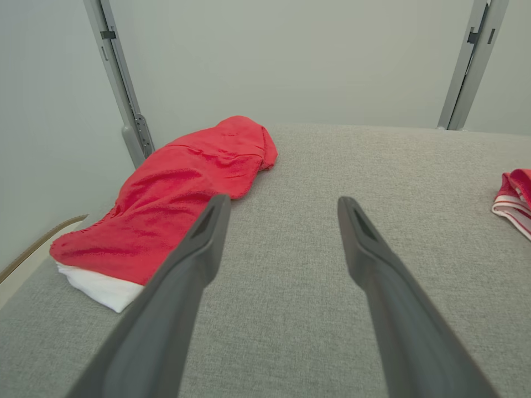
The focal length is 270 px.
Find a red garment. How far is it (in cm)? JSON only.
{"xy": [151, 219], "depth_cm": 23.6}
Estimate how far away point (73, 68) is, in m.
0.614
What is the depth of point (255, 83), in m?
0.806
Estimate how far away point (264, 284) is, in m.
0.217
